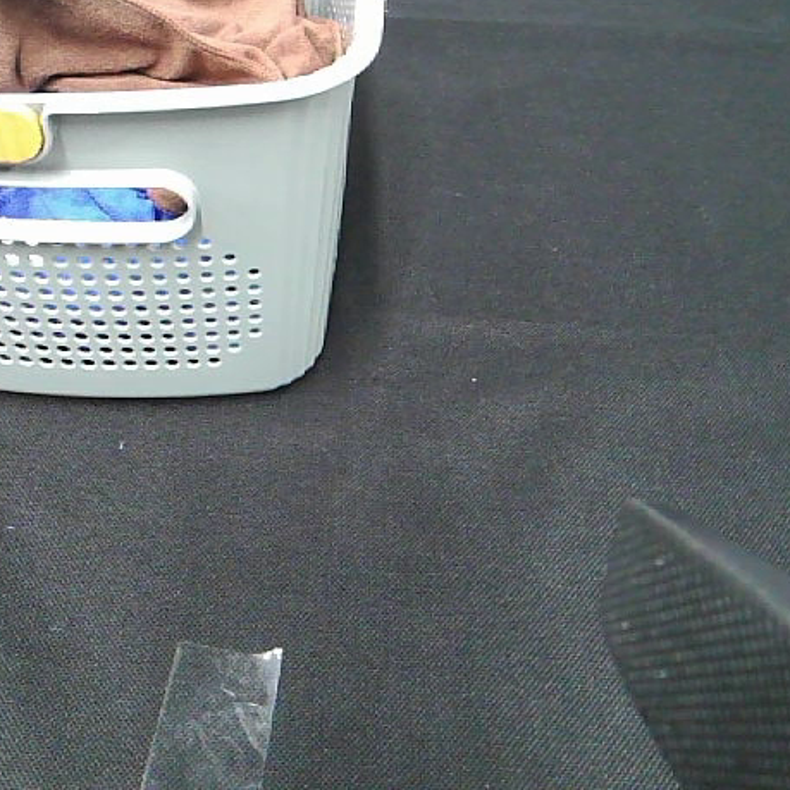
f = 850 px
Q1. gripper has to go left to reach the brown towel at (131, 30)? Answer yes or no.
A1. Yes

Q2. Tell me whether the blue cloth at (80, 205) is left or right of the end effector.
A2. Left

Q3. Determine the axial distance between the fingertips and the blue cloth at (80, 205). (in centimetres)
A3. 27.3 cm

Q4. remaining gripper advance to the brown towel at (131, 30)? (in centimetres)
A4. 40.5 cm

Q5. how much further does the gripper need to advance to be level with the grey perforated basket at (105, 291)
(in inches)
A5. 9.9 in

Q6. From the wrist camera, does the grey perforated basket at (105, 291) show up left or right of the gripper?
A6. Left

